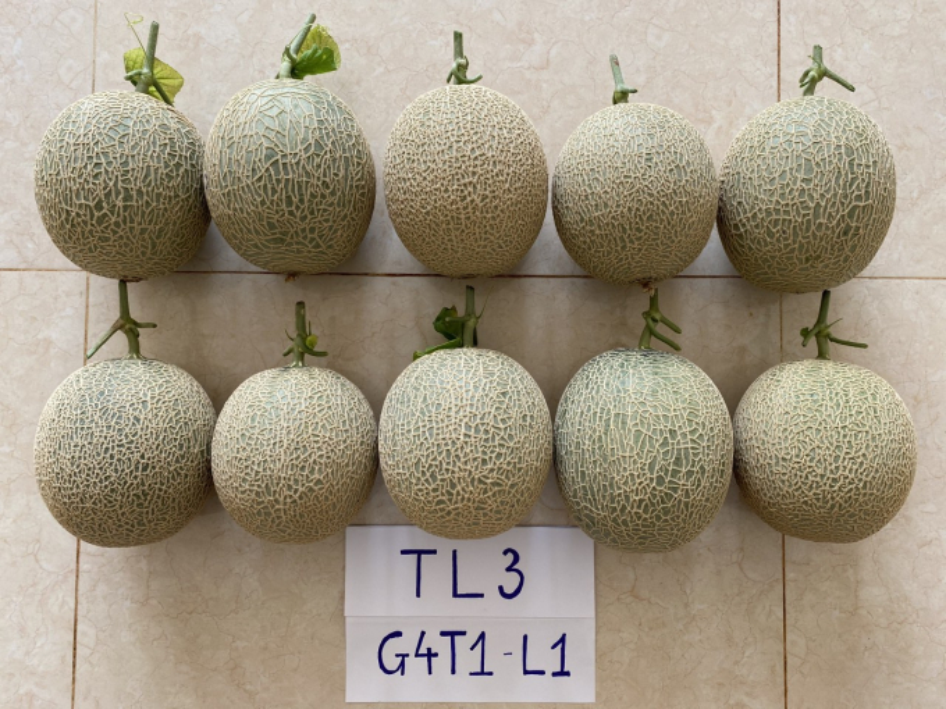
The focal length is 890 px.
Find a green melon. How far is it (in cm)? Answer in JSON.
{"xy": [465, 437], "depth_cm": 66.4}
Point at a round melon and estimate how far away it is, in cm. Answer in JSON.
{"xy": [643, 449], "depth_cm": 67.4}
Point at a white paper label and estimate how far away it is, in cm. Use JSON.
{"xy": [470, 617], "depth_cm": 78.8}
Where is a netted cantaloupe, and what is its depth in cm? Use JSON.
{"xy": [125, 445], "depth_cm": 69.3}
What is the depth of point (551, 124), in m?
0.809
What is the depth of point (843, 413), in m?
0.696
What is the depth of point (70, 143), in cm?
69.3
